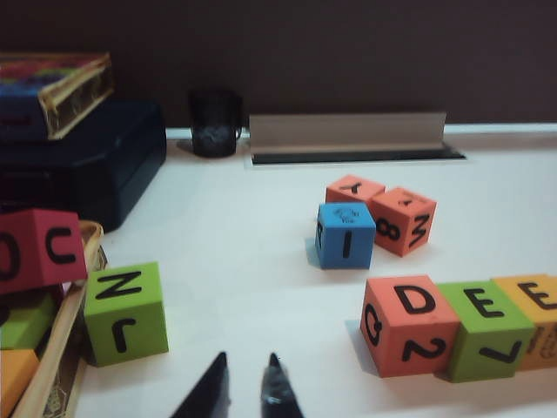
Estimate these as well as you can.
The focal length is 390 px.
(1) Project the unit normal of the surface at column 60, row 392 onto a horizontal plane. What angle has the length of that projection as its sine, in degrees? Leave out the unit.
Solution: 88
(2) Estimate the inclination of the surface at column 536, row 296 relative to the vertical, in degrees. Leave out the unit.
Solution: 89
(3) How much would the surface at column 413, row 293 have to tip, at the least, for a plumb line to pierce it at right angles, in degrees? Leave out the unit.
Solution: 0
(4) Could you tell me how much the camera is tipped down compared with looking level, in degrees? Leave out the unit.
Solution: 28
